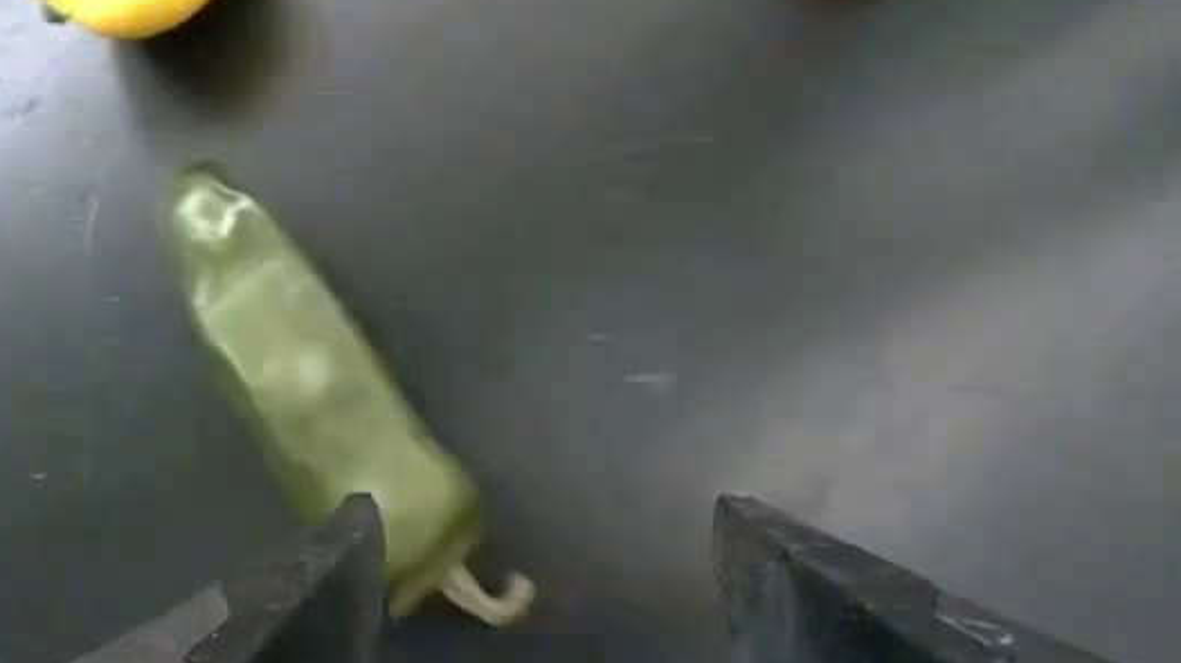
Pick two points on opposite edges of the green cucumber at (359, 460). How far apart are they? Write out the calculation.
True size ≈ 12.7 cm
Edge pixels: (171, 209), (477, 617)
Size in pixels = √((477 − 171)² + (617 − 209)²) = 510 px
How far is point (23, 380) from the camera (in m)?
0.192
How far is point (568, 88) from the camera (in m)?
0.201
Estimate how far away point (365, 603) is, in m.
0.093
